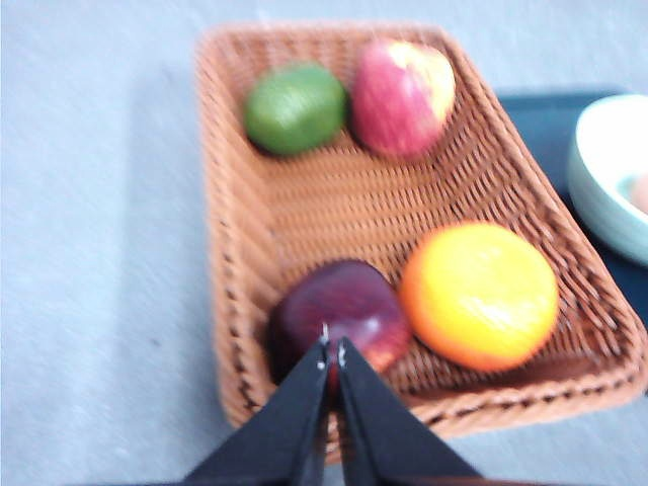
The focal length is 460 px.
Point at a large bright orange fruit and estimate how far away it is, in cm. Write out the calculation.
Location: (478, 293)
Endpoints: (413, 252), (546, 339)
Span in the image = √((546 − 413)² + (339 − 252)²) = 159 px
Physical span ≈ 7.6 cm
Distance from the camera = focal length × physical span ÷ span in the image = 460 × 7.6 ÷ 159 = 22.0 cm
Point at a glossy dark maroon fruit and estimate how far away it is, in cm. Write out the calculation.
Location: (345, 296)
Endpoints: (268, 348), (398, 301)
Span in the image = √((398 − 268)² + (348 − 301)²) = 138 px
Physical span ≈ 6.4 cm
Distance from the camera = focal length × physical span ÷ span in the image = 460 × 6.4 ÷ 138 = 21.3 cm
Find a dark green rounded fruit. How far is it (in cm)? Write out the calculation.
Location: (296, 108)
Endpoints: (246, 128), (343, 89)
Span in the image = √((343 − 246)² + (128 − 89)²) = 105 px
Physical span ≈ 7.2 cm
Distance from the camera = focal length × physical span ÷ span in the image = 460 × 7.2 ÷ 105 = 31.5 cm
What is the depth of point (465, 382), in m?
0.25
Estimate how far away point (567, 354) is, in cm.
23.9
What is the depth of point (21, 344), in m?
0.25
